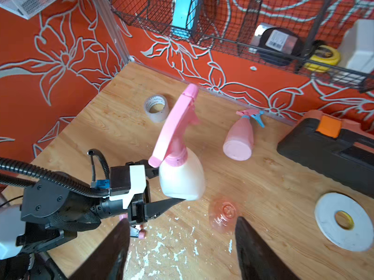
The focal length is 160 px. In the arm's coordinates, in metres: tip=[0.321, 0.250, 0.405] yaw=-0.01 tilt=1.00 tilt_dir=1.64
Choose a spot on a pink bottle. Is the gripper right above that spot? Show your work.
Pink bottle: at (239, 140)
Spot straight below the gripper: (200, 233)
Error right in the picture ~ 0.121 m
Error up in the picture ~ 0.214 m
Picture right, in the arm's axes = (cos(yaw), sin(yaw)) = (cos(-0.01), sin(-0.01)) = (1.000, -0.010)
Picture up, in the arm's axes = (-sin(yaw), cos(yaw)) = (0.010, 1.000)
Move = error right * picture right + error up * picture up = 0.121 * (1.000, -0.010) + 0.214 * (0.010, 1.000) = (0.123, 0.213) m
New position = tip + move = (0.321, 0.250) + (0.123, 0.213) = (0.444, 0.463) m
Distance to move = sqrt(0.123**2 + 0.213**2) = 0.246 m
Lined up (within 0.02 m)? 0.246 >= 0.02, so no
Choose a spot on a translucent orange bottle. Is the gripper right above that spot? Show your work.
Translucent orange bottle: at (227, 214)
Spot straight below the gripper: (200, 233)
Error right in the picture ~ 0.078 m
Error up in the picture ~ 0.043 m
Picture right, in the arm's axes = (cos(yaw), sin(yaw)) = (cos(-0.01), sin(-0.01)) = (1.000, -0.010)
Picture up, in the arm's axes = (-sin(yaw), cos(yaw)) = (0.010, 1.000)
Move = error right * picture right + error up * picture up = 0.078 * (1.000, -0.010) + 0.043 * (0.010, 1.000) = (0.078, 0.042) m
New position = tip + move = (0.321, 0.250) + (0.078, 0.042) = (0.399, 0.292) m
Distance to move = sqrt(0.078**2 + 0.042**2) = 0.089 m
Lined up (within 0.02 m)? 0.089 >= 0.02, so no
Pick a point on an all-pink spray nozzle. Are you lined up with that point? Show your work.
All-pink spray nozzle: at (177, 126)
Spot straight below the gripper: (200, 233)
Error right in the picture ~ -0.010 m
Error up in the picture ~ 0.083 m
Picture right, in the arm's axes = (cos(yaw), sin(yaw)) = (cos(-0.01), sin(-0.01)) = (1.000, -0.010)
Picture up, in the arm's axes = (-sin(yaw), cos(yaw)) = (0.010, 1.000)
Move = error right * picture right + error up * picture up = -0.010 * (1.000, -0.010) + 0.083 * (0.010, 1.000) = (-0.009, 0.083) m
New position = tip + move = (0.321, 0.250) + (-0.009, 0.083) = (0.312, 0.333) m
Distance to move = sqrt((-0.009)**2 + 0.083**2) = 0.083 m
Lined up (within 0.02 m)? 0.083 >= 0.02, so no
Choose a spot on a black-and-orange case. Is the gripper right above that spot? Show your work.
Black-and-orange case: at (342, 150)
Spot straight below the gripper: (200, 233)
Error right in the picture ~ 0.312 m
Error up in the picture ~ 0.143 m
Picture right, in the arm's axes = (cos(yaw), sin(yaw)) = (cos(-0.01), sin(-0.01)) = (1.000, -0.010)
Picture up, in the arm's axes = (-sin(yaw), cos(yaw)) = (0.010, 1.000)
Move = error right * picture right + error up * picture up = 0.312 * (1.000, -0.010) + 0.143 * (0.010, 1.000) = (0.313, 0.140) m
New position = tip + move = (0.321, 0.250) + (0.313, 0.140) = (0.634, 0.390) m
Distance to move = sqrt(0.313**2 + 0.140**2) = 0.343 m
Lined up (within 0.02 m)? 0.343 >= 0.02, so no
